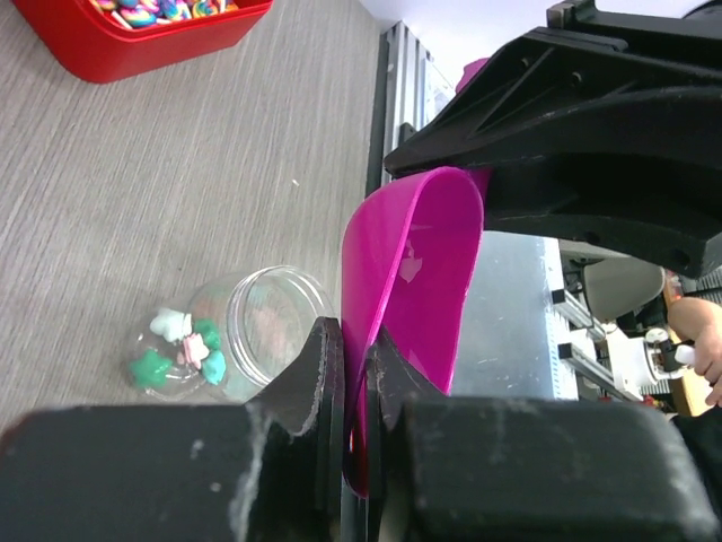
### Need the farther of the spot at pixel x=599, y=333 and the spot at pixel x=517, y=22 from the camera.
the spot at pixel x=599, y=333

### How distant is the spot at pixel x=527, y=213 from the spot at pixel x=482, y=289?
approximately 0.501 meters

### What's the z-distance of the spot at pixel x=53, y=184 from the camera?
approximately 0.272 meters

### So how far away from us is the spot at pixel x=441, y=157 in this picture?
approximately 0.179 meters

### Tell me which of the spot at pixel x=482, y=289 and the spot at pixel x=296, y=219 sits nearer to the lens.
the spot at pixel x=296, y=219

